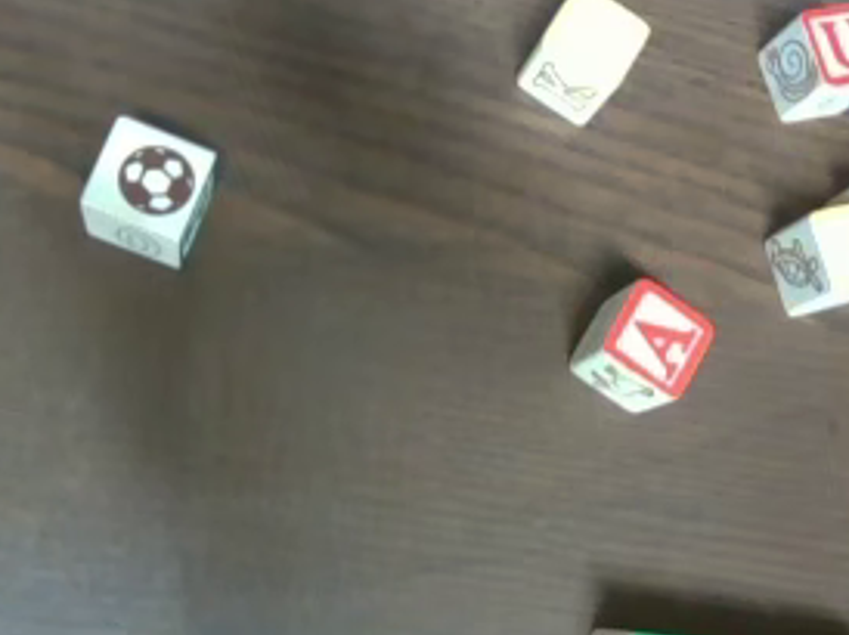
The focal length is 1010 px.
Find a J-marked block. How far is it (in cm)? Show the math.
Location: (147, 202)
Endpoints: (95, 170), (201, 213)
Span in the image = √((201 - 95)² + (213 - 170)²) = 114 px
True span ≈ 3.2 cm
Distance = focal length × true span / span in the image = 1010 × 3.2 / 114 = 28.4 cm
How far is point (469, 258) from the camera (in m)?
0.342
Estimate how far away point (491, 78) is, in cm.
35.8
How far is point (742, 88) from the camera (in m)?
0.382
